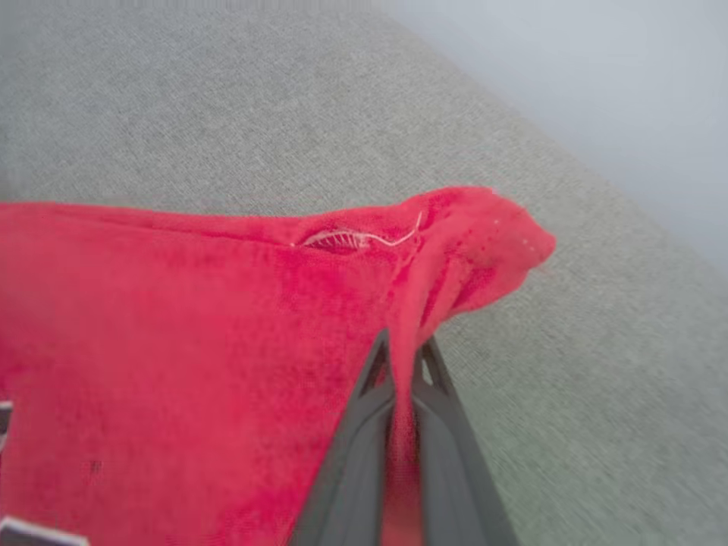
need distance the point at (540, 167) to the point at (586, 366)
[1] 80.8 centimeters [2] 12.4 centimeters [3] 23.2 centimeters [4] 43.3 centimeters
[2]
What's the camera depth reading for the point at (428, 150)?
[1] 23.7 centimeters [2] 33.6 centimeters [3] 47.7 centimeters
[1]
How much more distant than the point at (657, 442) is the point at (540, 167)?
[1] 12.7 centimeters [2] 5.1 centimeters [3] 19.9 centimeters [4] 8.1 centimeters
[4]
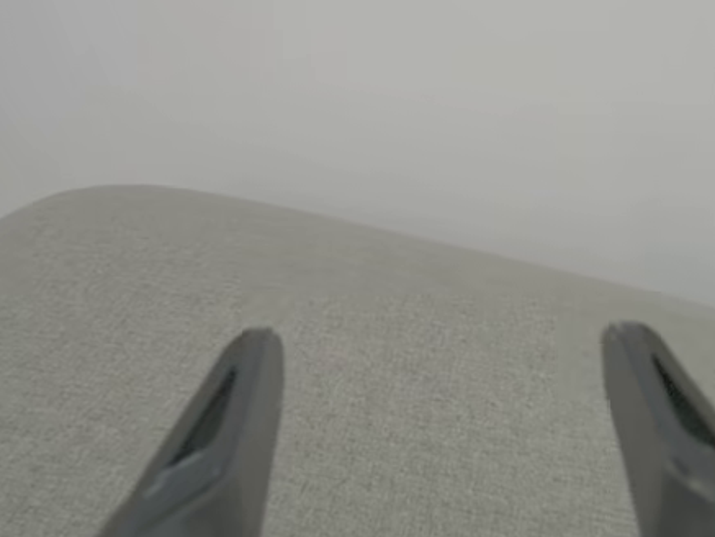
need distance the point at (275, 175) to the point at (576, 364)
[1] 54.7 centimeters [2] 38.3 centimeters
[2]
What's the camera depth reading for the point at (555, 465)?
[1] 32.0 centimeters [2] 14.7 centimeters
[1]
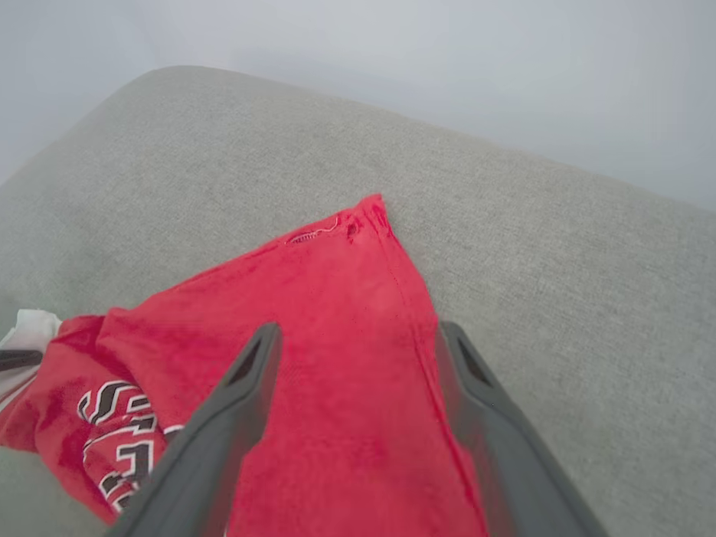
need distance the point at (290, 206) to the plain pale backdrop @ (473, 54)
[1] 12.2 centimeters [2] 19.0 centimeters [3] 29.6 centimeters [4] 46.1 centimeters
[3]
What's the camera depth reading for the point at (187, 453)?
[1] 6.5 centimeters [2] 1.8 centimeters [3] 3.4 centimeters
[1]
